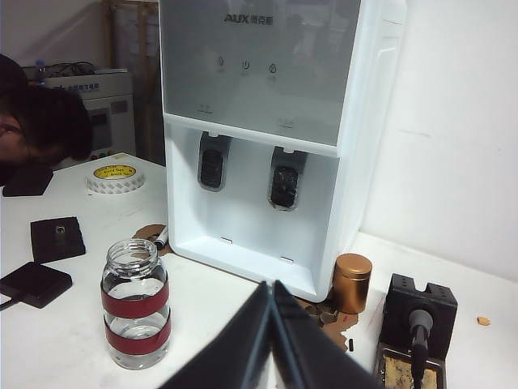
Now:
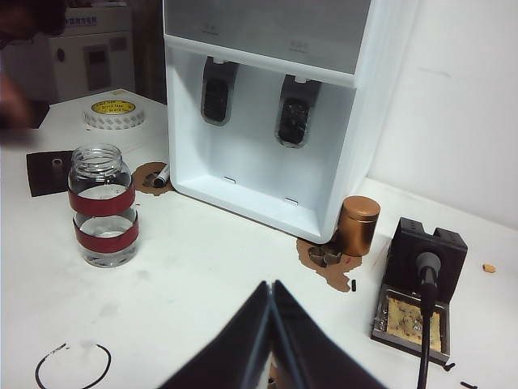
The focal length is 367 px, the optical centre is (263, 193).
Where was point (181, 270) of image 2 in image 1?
[180, 336]
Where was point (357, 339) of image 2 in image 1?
out of view
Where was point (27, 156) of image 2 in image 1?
[31, 224]
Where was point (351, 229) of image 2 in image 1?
[346, 287]
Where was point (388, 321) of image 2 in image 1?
[385, 381]
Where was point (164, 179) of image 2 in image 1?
[163, 241]
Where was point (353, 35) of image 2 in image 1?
[332, 113]
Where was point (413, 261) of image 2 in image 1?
[406, 319]
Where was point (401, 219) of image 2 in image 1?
[393, 275]
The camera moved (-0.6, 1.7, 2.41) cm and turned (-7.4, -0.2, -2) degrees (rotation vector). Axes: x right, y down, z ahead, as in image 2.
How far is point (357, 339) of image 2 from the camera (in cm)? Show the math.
In image 1: out of view, so can't triangulate
Depth ≈ 36.0 cm
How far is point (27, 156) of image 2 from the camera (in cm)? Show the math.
In image 1: (31, 224)
Lens distortion: small
Without the rotation = (31, 224) rotated by (7.4, 0.2, 2) degrees = (33, 168)
Parallax in y = 168 − 156 = 12 px
Pixels from centre = 168 − 193 = -25 px
Depth = (focal length × move down − pixels from centre × move ahead) ÷ parallax = (367 × 1.7 − (-25) × 2.41) ÷ 12 = (623.9 − (-60.25)) ÷ 12 = 684.15 ÷ 12 = 57.0 cm
